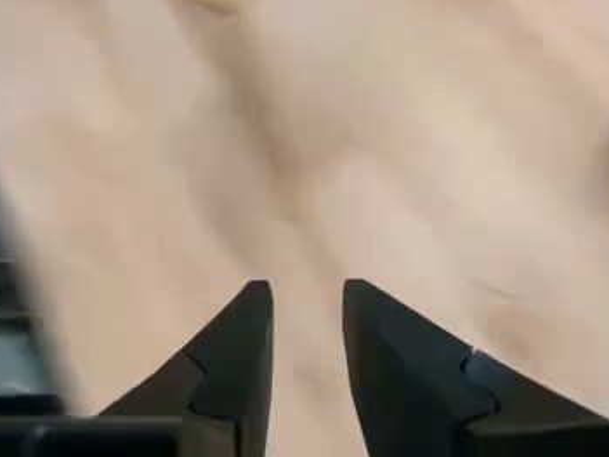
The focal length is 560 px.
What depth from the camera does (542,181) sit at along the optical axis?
0.244 m

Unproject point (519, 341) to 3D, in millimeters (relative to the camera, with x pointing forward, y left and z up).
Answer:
(243, -89, -47)

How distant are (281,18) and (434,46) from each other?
0.089 meters

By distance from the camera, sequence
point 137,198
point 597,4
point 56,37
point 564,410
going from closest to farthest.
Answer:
1. point 564,410
2. point 597,4
3. point 137,198
4. point 56,37

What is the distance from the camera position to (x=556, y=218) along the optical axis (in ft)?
0.790

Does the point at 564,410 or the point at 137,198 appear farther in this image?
the point at 137,198

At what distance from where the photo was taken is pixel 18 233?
0.383 metres

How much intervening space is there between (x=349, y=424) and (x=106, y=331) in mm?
162

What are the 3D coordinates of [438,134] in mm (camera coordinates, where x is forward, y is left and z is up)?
(264, -62, 44)

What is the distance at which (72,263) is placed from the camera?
1.173ft

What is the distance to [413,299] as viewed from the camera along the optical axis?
26.3 centimetres

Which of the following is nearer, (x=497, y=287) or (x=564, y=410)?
(x=564, y=410)

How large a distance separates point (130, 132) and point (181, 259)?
0.091 meters

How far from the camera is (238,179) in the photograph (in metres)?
0.309

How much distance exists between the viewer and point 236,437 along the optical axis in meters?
0.063

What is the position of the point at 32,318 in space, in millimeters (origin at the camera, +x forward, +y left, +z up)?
(366, 184, -61)

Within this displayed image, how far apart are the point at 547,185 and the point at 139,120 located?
23.5 centimetres

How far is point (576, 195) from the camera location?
238 mm

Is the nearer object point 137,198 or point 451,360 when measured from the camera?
point 451,360

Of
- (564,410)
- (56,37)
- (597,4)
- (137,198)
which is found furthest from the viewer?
(56,37)

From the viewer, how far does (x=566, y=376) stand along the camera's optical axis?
0.770 feet

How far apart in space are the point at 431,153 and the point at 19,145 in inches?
11.66

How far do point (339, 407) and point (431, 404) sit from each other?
0.693 ft
